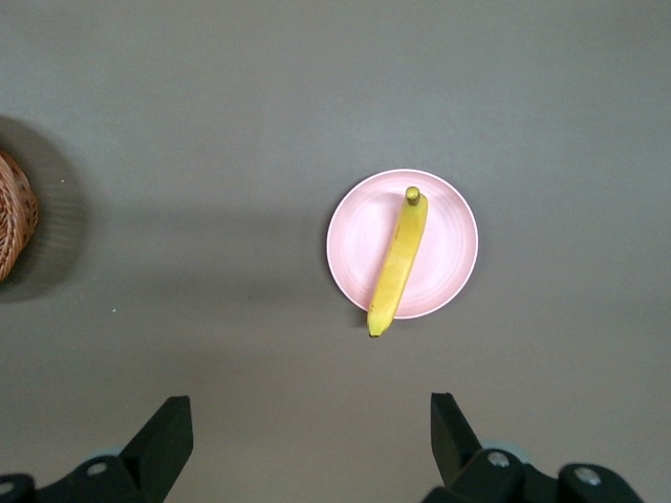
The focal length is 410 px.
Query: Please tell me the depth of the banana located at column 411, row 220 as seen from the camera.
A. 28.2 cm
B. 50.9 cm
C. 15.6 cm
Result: B
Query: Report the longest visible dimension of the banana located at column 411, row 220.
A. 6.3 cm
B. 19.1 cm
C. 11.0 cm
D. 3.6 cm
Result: B
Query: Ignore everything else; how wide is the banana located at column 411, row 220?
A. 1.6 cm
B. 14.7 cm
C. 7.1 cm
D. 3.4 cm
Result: D
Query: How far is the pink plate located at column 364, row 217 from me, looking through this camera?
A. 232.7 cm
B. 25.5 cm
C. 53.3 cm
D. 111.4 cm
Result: C
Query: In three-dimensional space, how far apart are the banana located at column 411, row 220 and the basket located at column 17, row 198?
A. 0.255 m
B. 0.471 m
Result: B
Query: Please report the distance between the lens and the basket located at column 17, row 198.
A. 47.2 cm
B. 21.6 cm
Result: A
